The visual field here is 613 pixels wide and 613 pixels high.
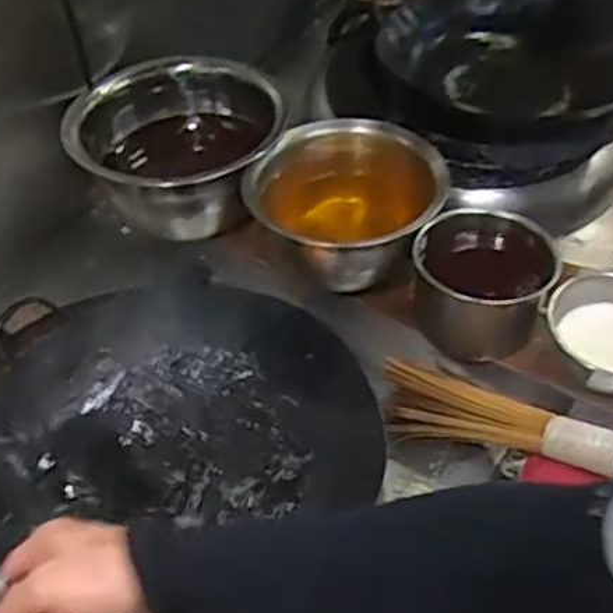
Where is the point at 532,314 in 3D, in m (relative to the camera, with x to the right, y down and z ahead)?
(0.285, 0.012, 1.002)

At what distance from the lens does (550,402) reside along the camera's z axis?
954 millimetres

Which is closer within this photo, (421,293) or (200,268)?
(421,293)

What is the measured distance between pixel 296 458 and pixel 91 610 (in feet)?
1.42

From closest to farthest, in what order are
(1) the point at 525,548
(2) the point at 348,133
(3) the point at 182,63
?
(1) the point at 525,548 → (2) the point at 348,133 → (3) the point at 182,63

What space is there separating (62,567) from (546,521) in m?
0.28

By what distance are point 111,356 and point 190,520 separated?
225 millimetres

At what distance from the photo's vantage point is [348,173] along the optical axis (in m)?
1.12

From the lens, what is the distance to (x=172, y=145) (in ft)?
4.12

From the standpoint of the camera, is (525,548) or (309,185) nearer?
(525,548)

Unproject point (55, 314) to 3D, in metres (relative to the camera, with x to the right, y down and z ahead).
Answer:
(-0.294, 0.010, 0.911)

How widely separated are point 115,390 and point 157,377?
5.2cm

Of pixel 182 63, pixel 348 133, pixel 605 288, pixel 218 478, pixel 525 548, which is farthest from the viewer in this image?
pixel 182 63

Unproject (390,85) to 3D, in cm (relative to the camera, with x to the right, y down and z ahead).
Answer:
(12.4, -32.6, 120.9)

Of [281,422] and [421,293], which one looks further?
[421,293]

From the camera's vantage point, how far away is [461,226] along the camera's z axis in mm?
979

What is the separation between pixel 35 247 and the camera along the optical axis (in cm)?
126.9

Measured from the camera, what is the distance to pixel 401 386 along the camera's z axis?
0.96 metres

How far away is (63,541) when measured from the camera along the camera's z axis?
46.0 cm

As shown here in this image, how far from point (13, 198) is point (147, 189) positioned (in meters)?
0.30

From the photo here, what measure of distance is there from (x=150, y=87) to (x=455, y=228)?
52.0 cm

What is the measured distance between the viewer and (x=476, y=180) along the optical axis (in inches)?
45.12

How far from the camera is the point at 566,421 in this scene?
0.85 meters
